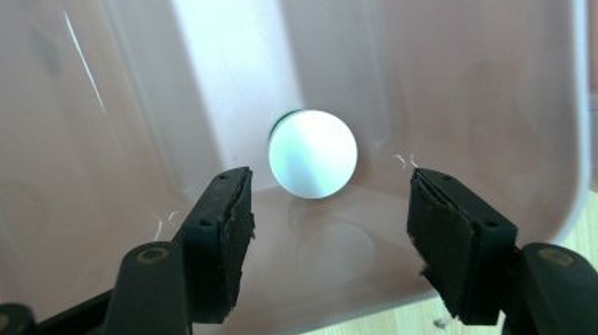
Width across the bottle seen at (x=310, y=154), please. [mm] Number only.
39
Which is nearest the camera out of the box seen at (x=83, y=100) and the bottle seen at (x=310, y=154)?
bottle
